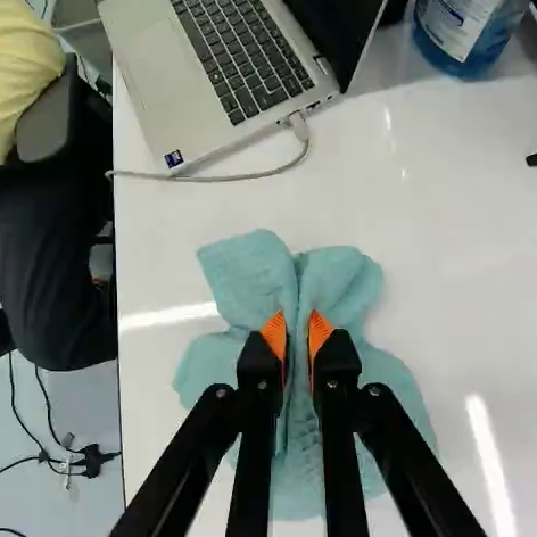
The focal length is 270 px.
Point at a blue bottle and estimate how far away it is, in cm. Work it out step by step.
Location: (462, 27)
Edge pixels: (414, 35), (511, 35)
Span in the image = 511 − 414 = 97 px
True span ≈ 9.7 cm
Depth = focal length × true span / span in the image = 270 × 9.7 / 97 = 27.0 cm
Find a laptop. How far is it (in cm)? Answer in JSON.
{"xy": [217, 65], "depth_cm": 32.3}
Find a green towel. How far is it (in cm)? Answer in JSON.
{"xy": [255, 278], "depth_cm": 19.8}
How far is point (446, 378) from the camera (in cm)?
23.8
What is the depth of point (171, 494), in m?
0.085
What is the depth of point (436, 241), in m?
0.266
